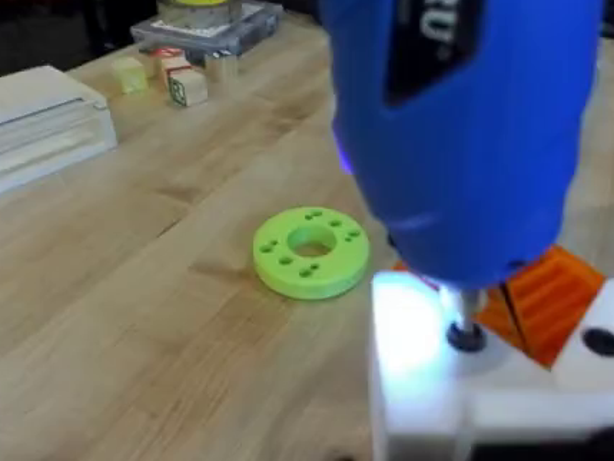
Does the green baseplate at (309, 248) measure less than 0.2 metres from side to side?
Yes

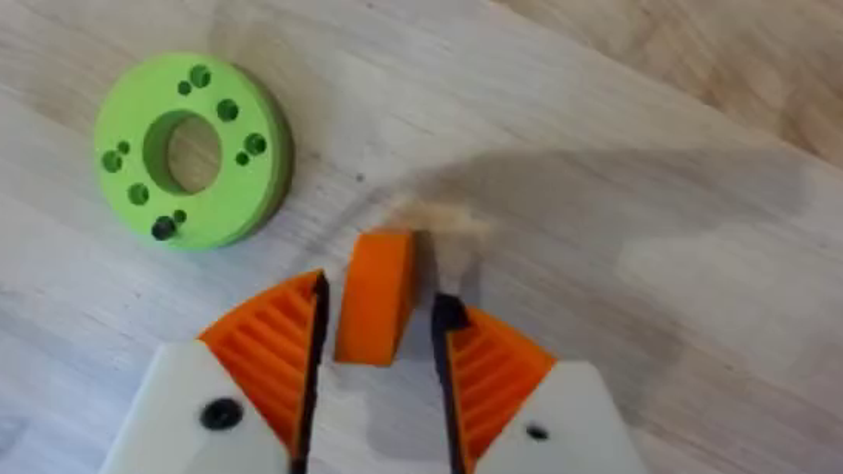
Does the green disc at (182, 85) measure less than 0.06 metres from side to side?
No

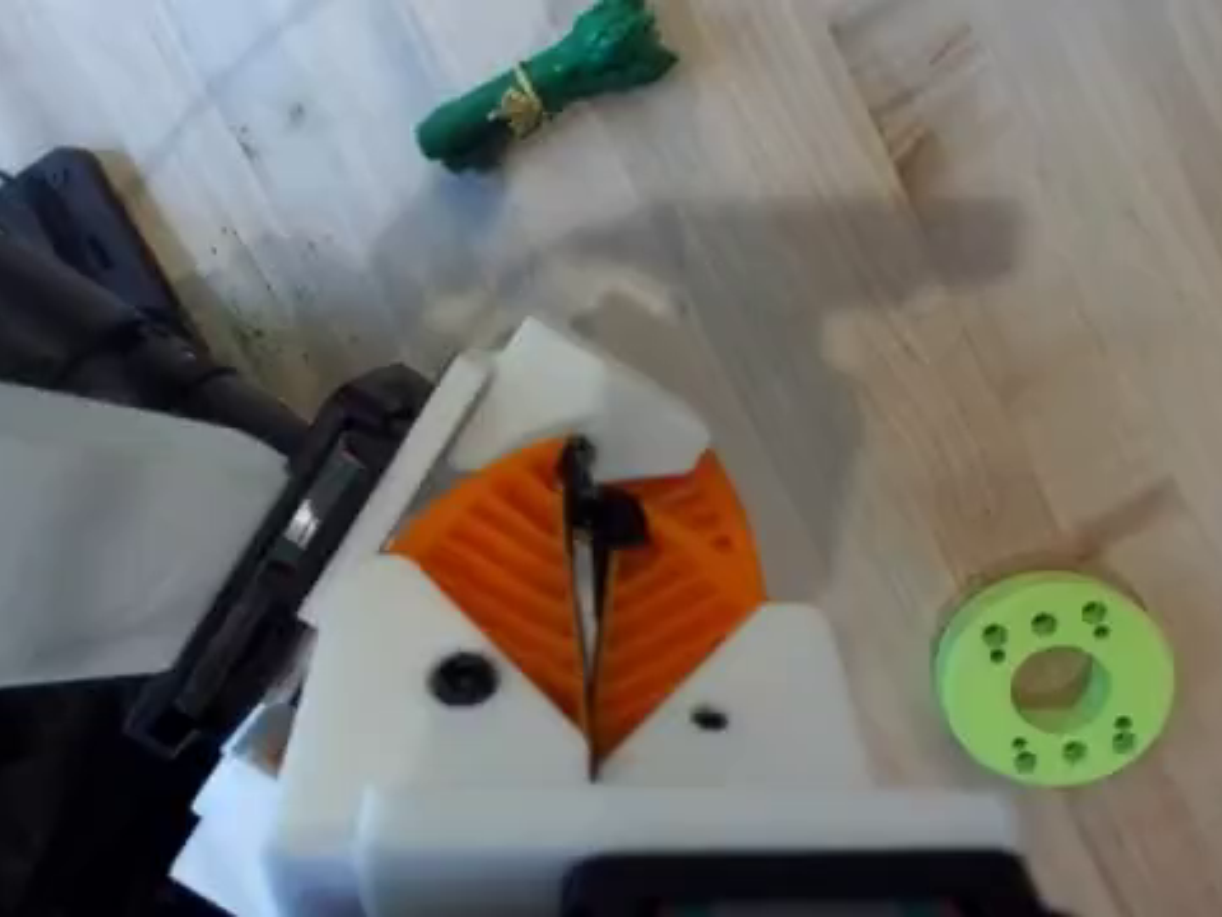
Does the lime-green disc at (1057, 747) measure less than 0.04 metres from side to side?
No

